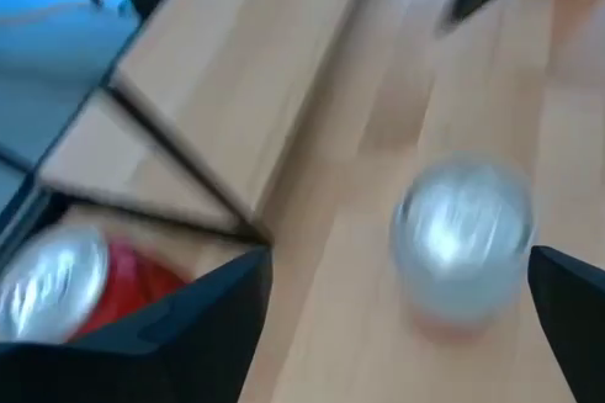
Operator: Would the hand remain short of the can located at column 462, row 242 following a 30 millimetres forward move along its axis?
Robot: yes
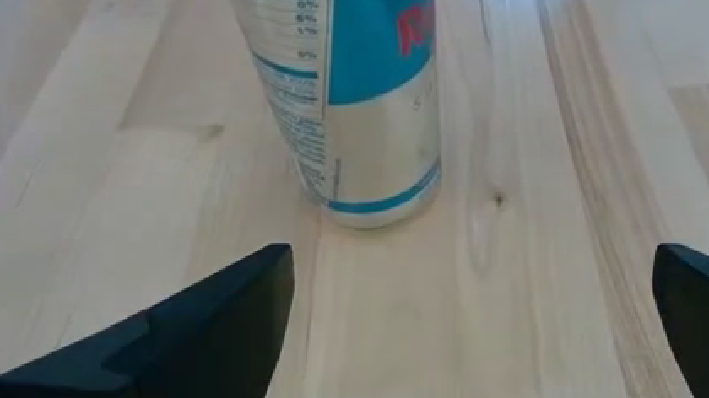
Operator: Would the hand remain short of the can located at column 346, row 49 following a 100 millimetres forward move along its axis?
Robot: no
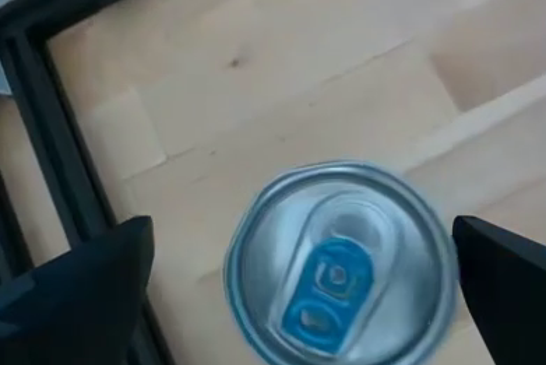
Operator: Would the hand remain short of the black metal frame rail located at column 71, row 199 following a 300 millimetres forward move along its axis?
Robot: no
